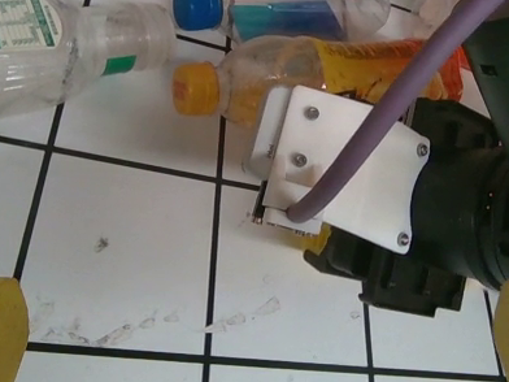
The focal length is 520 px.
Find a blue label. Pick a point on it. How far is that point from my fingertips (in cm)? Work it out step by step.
Where the fingertips would meet: pixel (261, 304), depth ≈ 9.4 cm
Blue label: pixel (312, 17), depth ≈ 35.0 cm
Ahead = object depth - fingertip depth = 35.0 - 9.4 = 25.6 cm
Right of the fingertips ≈ 3.9 cm
Down from the fingertips ≈ -10.2 cm
Total distance = √(ahead² + right² + down²) = √(25.6² + 3.9² + (-10.2)²) = 27.8 cm
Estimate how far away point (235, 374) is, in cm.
26.7
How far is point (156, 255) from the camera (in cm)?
27.9
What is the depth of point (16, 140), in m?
0.278
